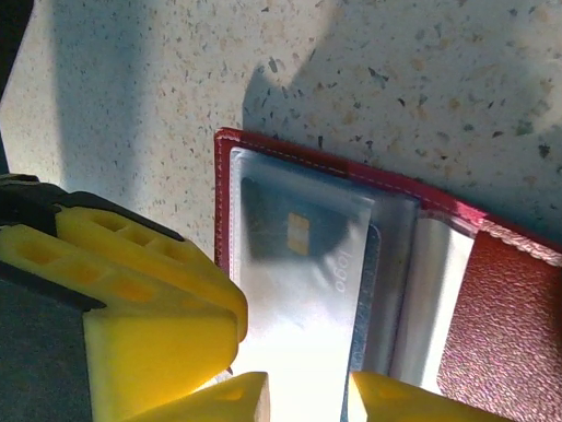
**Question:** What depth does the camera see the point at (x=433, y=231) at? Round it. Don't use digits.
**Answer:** ten centimetres

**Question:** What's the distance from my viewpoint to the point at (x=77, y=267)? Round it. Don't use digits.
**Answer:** ten centimetres

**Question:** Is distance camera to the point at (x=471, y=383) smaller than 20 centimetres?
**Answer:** yes

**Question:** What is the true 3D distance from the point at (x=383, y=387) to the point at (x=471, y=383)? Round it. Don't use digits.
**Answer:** three centimetres

